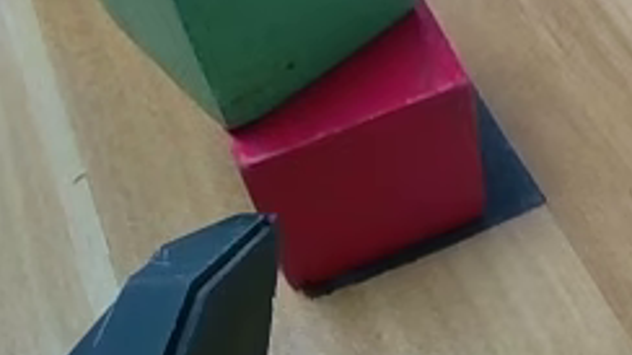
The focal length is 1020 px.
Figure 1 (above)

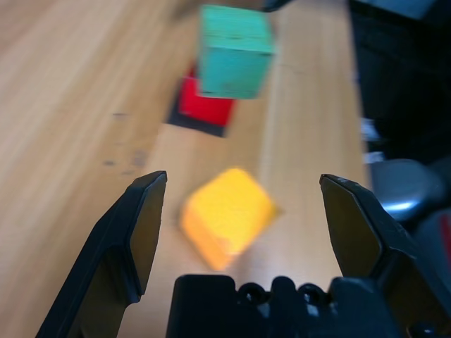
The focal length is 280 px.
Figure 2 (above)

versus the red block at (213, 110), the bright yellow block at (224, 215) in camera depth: closer
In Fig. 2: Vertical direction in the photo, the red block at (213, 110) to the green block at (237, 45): up.
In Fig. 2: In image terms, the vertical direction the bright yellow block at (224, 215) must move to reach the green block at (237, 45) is up.
